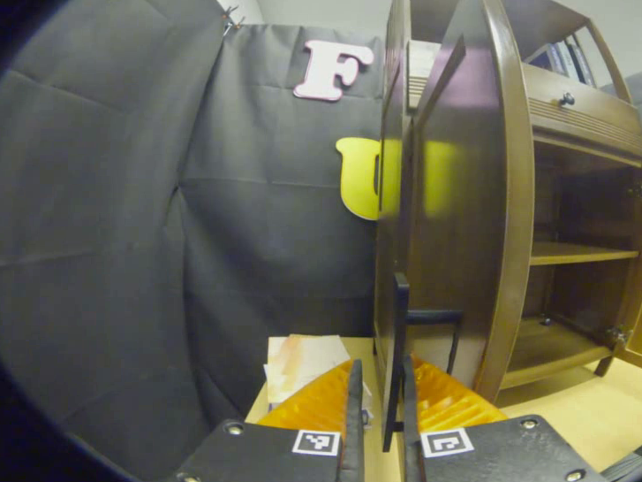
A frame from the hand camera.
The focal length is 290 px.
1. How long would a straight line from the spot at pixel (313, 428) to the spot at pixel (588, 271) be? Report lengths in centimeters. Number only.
88.3
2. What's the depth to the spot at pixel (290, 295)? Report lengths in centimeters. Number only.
92.0
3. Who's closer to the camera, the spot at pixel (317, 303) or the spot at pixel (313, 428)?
spot at pixel (313, 428)
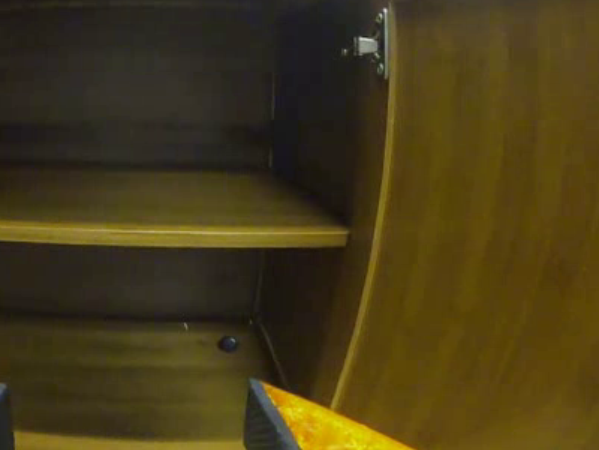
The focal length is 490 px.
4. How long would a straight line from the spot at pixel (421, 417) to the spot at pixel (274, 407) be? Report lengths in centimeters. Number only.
18.3
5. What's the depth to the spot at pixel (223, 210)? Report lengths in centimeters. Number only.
39.7
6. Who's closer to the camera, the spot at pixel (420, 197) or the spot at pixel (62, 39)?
spot at pixel (420, 197)
